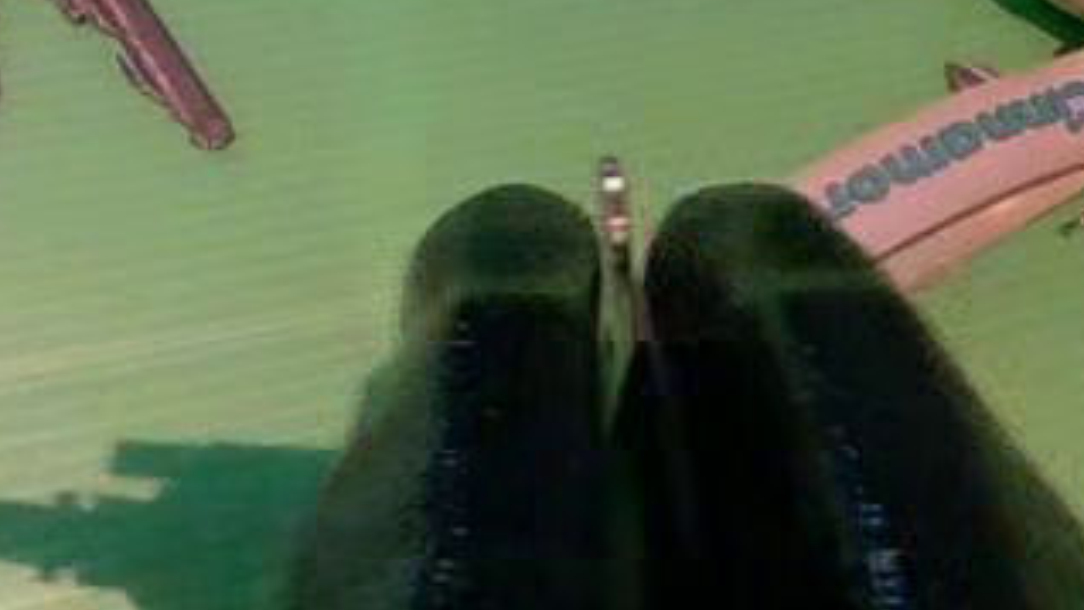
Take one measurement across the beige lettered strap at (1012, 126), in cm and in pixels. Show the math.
Physical size ≈ 1.6 cm
Edges: (988, 82), (1056, 204)
Apparent size = √((1056 − 988)² + (204 − 82)²) = 140 px
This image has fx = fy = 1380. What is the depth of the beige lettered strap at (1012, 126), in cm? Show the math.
Depth = focal length × physical size ÷ apparent size = 1380 × 1.6 ÷ 140 = 15.8 cm
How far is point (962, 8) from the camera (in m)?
0.194
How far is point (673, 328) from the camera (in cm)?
8.9
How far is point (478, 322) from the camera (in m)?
0.078
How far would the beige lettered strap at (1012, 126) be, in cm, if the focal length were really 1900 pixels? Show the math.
Depth = focal length × physical size ÷ apparent size = 1900 × 1.6 ÷ 140 = 21.7 cm
